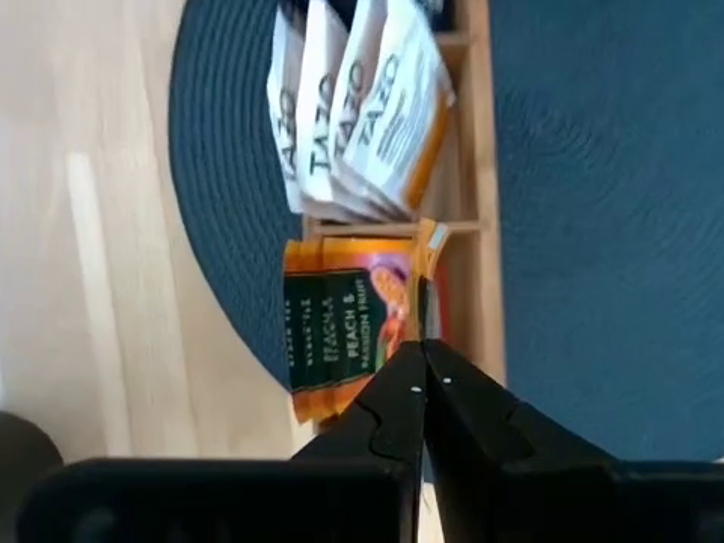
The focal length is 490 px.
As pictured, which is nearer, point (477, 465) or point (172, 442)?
point (477, 465)

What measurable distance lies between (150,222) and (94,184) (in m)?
0.035

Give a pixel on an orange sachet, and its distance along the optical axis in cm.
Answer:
(347, 323), 17.7 cm

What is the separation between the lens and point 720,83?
0.790ft

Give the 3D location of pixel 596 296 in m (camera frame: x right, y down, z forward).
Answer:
(0.118, 0.013, 0.241)

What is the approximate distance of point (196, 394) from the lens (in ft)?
0.815

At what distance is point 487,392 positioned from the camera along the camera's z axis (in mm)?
76

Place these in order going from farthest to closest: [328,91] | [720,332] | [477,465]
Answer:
[720,332] > [328,91] > [477,465]

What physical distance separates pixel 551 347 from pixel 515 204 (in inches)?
2.93

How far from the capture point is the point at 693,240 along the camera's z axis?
0.785 ft

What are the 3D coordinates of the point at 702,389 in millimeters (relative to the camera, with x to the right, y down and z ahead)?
(171, 60, 237)

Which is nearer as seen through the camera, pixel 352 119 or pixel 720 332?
pixel 352 119

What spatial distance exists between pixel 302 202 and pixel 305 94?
3.7 centimetres

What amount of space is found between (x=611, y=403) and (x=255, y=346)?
0.181 meters

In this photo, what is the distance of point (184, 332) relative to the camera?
25.0 centimetres

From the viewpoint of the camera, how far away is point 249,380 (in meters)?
0.248

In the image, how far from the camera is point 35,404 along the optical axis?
25.1 cm

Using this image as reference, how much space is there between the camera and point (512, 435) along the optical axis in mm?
63
